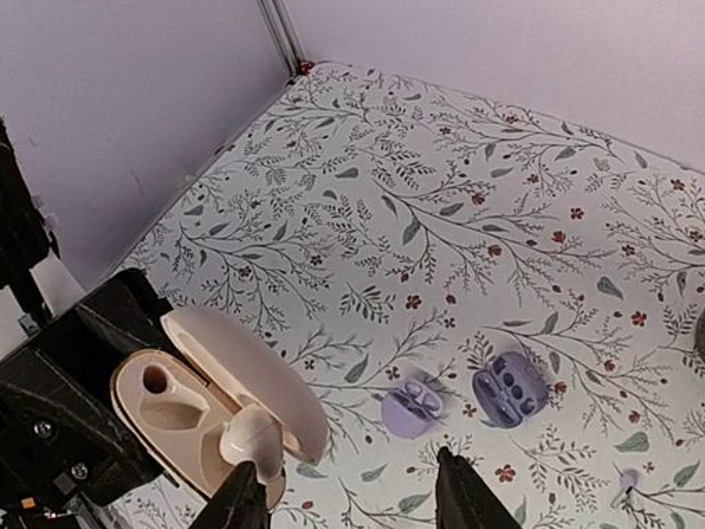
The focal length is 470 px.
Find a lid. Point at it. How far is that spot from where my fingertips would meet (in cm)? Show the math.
Where the fingertips would meet: pixel (349, 480), depth ≈ 9.3 cm
Lid: pixel (213, 339), depth ≈ 10.8 cm
Forward = object depth − fingertip depth = 10.8 − 9.3 = 1.5 cm
Right of the fingertips ≈ -3.2 cm
Down from the fingertips ≈ -2.8 cm
Straight-line distance = √(forward² + right² + down²) = √(1.5² + (-3.2)² + (-2.8)²) = 4.5 cm
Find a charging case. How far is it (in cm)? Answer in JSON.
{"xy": [179, 404], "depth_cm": 11.3}
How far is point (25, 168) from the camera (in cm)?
53.2
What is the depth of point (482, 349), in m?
0.434
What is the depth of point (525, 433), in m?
0.376
